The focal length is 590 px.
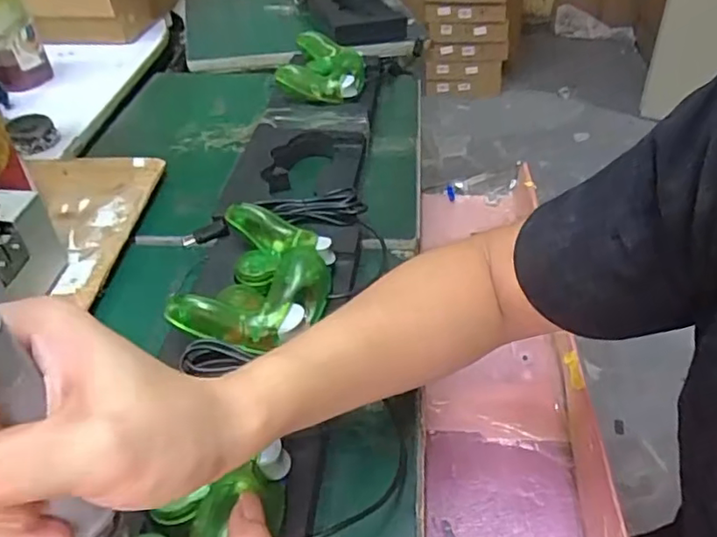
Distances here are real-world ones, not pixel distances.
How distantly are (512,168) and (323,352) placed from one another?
0.555 metres

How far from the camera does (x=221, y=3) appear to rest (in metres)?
1.134

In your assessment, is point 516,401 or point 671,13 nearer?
point 516,401

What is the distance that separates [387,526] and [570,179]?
2038 mm

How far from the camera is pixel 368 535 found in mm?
355

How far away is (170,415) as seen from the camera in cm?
22.2

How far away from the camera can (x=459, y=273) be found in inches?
15.38

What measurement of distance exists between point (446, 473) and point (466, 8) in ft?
7.216

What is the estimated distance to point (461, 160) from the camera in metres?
2.195

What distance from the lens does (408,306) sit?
0.363 m

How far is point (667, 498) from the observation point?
1.110m

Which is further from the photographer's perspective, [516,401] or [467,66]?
[467,66]

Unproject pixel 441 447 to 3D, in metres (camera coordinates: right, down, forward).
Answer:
(0.073, 0.156, 0.507)

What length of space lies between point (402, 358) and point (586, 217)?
0.137 meters

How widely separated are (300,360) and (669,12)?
7.920ft

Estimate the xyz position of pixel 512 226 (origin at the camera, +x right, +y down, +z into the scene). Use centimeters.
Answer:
(11.2, -3.0, 41.8)

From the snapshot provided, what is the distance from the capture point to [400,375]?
364 millimetres

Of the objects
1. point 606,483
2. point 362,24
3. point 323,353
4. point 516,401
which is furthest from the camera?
point 362,24

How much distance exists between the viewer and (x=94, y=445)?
0.195 meters

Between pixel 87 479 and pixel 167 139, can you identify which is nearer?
pixel 87 479

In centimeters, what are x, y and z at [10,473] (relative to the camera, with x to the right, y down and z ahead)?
(-10.0, 6.0, 17.9)

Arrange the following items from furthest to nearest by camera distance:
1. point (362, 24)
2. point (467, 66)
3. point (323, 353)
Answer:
1. point (467, 66)
2. point (362, 24)
3. point (323, 353)

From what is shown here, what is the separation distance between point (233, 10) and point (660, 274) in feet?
3.456
